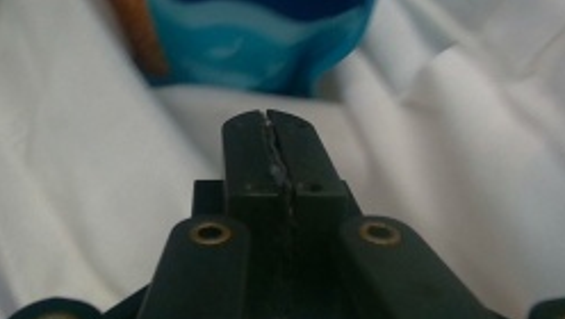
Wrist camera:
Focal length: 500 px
How far is the point at column 130, row 140 from me, looking through this camera in meters? Answer in JSON. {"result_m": 0.174}
Work out how far the point at column 429, row 272 is from the camera's viewpoint. Give it in meters. Answer in JSON. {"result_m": 0.067}
How far off is the point at column 429, row 272 from the point at column 249, row 83 in meters? Answer in JSON. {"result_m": 0.125}
depth from camera for the point at column 174, row 274
Give it in meters. Answer in JSON. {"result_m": 0.064}
depth from camera for the point at column 249, row 83
Give it in meters. Answer in JSON. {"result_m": 0.181}
Camera-wise, the point at column 217, row 33 or the point at column 313, row 254, which is closer? Answer in JSON. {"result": "point at column 313, row 254"}
Say the depth of the point at column 256, row 30. Give it in meters. Answer in JSON. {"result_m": 0.162}
How distant is the point at column 217, row 33 from the point at column 174, row 274 in meters? Answer in JSON. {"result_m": 0.117}
